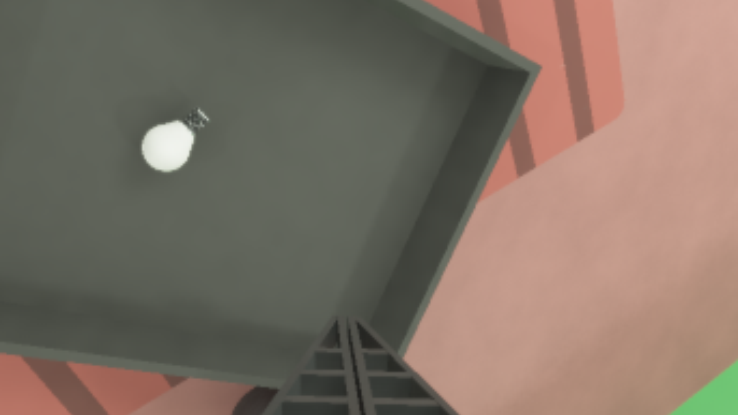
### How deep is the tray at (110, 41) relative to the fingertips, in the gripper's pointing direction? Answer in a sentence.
The tray lies ahead of the gripper tips, along the gripper axis, by 16.5 centimetres.

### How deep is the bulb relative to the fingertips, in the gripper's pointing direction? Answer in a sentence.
The bulb lies ahead of the gripper tips, along the gripper axis, by 15.7 centimetres.

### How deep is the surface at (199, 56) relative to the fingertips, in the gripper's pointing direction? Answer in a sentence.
The surface at (199, 56) lies ahead of the gripper tips, along the gripper axis, by 18.2 centimetres.

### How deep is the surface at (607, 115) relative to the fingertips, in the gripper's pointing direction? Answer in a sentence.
The surface at (607, 115) lies ahead of the gripper tips, along the gripper axis, by 30.7 centimetres.

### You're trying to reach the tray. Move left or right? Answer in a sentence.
In the photo, the tray is found to the left of the gripper.

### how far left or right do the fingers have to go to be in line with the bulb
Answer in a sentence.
The left/right displacement of the bulb relative to the tool tip is 8.0 centimetres left.

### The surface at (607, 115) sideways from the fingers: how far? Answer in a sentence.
Centering the tool tip on the surface at (607, 115) calls for a sideways translation of 21.7 centimetres right.

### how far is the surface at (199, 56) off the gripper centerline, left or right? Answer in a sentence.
For the fingers to line up with the surface at (199, 56), the hand should shift 6.9 centimetres left.

